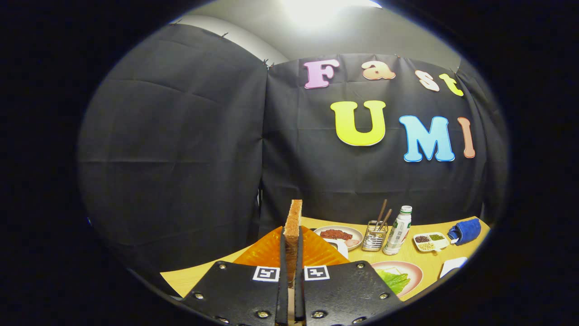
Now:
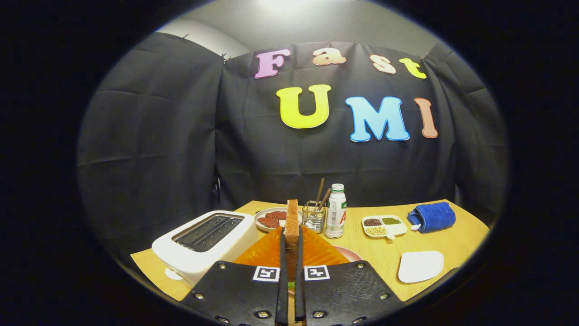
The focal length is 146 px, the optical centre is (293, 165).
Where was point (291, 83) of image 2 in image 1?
[344, 96]
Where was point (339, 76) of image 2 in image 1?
[391, 92]
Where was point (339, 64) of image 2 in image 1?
[390, 80]
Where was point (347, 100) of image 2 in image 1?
[401, 119]
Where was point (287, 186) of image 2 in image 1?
[339, 204]
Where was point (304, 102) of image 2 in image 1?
[360, 118]
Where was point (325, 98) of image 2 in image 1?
[381, 115]
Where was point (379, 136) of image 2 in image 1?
[429, 157]
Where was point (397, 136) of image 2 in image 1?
[444, 156]
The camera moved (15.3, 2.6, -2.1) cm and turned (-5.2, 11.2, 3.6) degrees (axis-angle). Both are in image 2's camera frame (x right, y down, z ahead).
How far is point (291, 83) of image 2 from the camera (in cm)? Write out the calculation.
Match in image 1: (344, 96)
Lens distortion: too large to triangulate
Estimated depth: about 80.8 cm
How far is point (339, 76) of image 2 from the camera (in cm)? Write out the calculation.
Match in image 1: (391, 92)
Lens distortion: too large to triangulate
Estimated depth: about 72.0 cm
